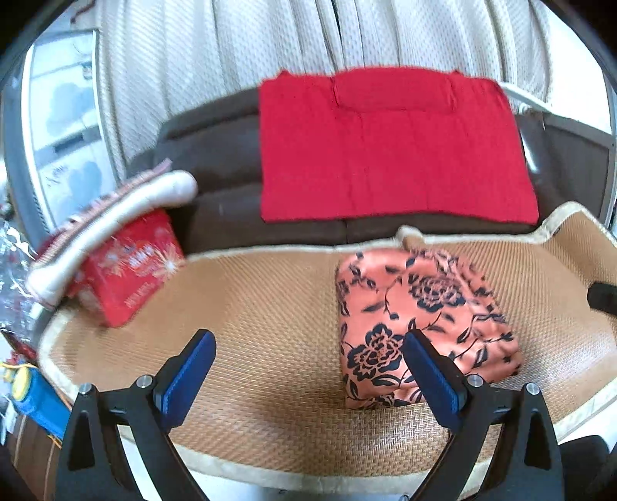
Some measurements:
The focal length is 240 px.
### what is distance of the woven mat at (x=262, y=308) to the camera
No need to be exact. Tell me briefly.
Depth: 43 cm.

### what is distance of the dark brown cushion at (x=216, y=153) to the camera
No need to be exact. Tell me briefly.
Depth: 69 cm.

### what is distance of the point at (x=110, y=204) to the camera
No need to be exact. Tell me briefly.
Depth: 38 cm.

